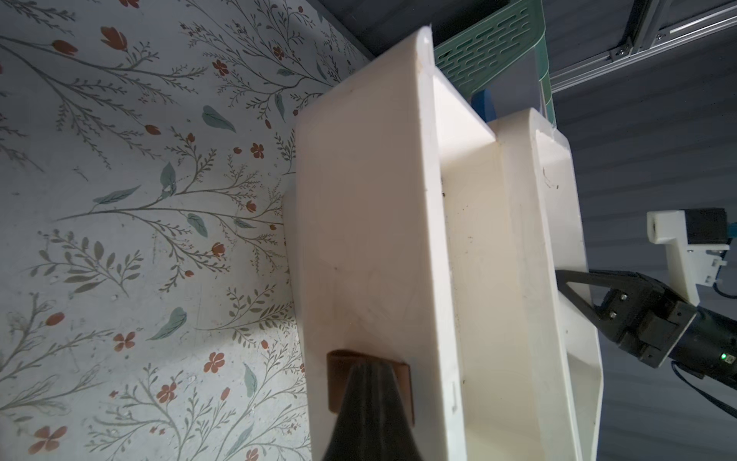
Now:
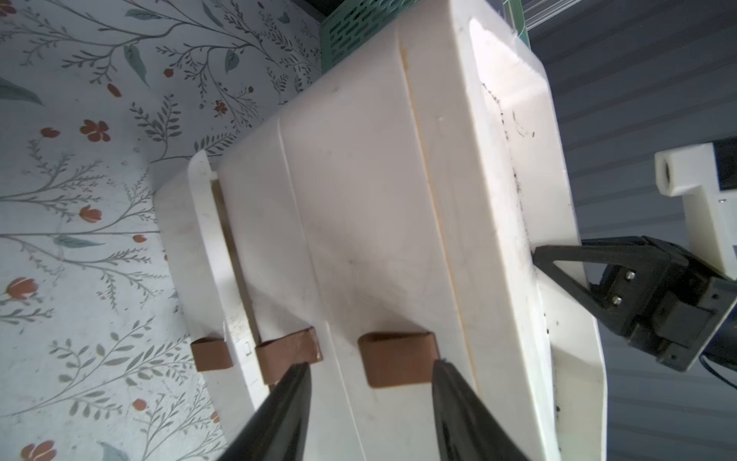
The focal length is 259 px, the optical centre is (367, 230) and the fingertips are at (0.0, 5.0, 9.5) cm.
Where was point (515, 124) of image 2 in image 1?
[544, 178]
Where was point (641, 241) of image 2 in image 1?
[633, 274]
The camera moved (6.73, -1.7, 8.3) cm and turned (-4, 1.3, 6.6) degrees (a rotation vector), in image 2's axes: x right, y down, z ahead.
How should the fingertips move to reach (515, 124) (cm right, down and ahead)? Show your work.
Same point in image 1: (544, 178)
Lens distortion: small
Without the rotation = (544, 178) rotated by (4, -1.3, -6.6) degrees = (531, 140)
Shift in x = 531 − 515 = 16 px
Pixels from centre = 531 − 367 = 164 px
Depth = (focal length × move right − pixels from centre × move ahead) / shift = (259 × 6.73 − 164 × 8.3) / 16 = (1743.07 − 1361.2) / 16 = 381.87 / 16 = 23.9 cm
Right of the camera ≈ 13.7 cm
Down from the camera ≈ -9.1 cm
Offset = (right, down, depth) − fingertips = (13.7, -9.1, 23.9) − (0.0, 5.0, 9.5) = (13.7, -14.1, 14.4) cm
If I closed now, would that point be between the fingertips? no
